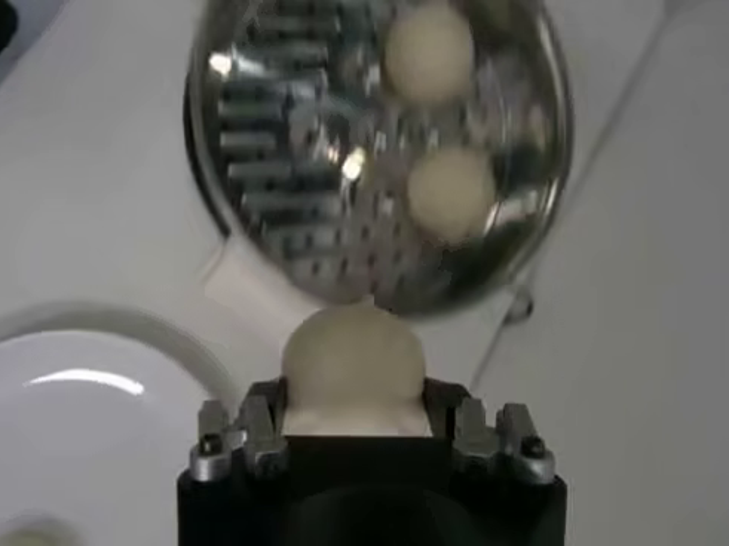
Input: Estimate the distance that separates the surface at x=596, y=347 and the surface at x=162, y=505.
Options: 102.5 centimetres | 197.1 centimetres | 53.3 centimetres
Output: 53.3 centimetres
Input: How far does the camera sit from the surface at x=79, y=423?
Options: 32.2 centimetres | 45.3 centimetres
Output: 45.3 centimetres
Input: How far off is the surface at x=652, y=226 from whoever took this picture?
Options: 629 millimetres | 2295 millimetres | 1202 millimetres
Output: 629 millimetres
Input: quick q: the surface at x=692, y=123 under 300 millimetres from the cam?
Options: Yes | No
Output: No
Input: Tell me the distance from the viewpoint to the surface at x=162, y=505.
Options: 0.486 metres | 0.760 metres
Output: 0.486 metres
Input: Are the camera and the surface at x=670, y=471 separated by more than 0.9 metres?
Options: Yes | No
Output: No
